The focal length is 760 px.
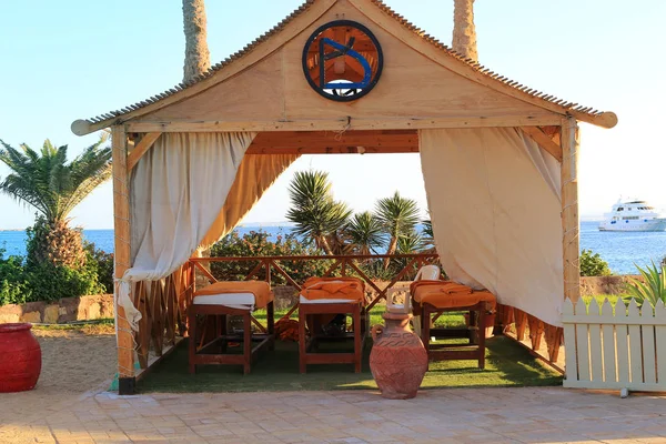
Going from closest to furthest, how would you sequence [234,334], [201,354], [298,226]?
[201,354], [234,334], [298,226]

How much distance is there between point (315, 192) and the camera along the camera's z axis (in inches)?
564

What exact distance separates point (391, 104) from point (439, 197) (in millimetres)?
1079

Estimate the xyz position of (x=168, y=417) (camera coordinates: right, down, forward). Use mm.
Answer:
(-1170, 1391, 5395)

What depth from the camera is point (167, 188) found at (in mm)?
6527

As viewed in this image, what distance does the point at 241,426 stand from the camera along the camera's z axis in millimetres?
5094

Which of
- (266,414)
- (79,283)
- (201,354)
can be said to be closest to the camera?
(266,414)

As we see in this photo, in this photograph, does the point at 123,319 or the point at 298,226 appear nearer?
the point at 123,319

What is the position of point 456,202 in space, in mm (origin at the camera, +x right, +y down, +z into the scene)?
(1142, -179, 7008)

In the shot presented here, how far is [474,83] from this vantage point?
632 centimetres

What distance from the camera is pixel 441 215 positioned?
7043 millimetres

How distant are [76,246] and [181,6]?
14.2 ft

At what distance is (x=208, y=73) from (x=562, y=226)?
320 centimetres

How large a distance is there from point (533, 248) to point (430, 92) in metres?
1.68

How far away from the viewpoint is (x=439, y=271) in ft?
26.7

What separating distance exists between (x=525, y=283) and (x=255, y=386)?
2531mm

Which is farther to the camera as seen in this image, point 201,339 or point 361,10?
point 201,339

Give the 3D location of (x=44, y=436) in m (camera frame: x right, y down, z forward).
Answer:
(-1.89, 1.41, 4.98)

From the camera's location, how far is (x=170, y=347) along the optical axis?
26.1ft

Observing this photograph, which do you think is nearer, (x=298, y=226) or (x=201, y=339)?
(x=201, y=339)

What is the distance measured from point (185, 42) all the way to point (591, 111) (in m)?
7.84

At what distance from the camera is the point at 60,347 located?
30.3 ft

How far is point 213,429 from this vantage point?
5.06m
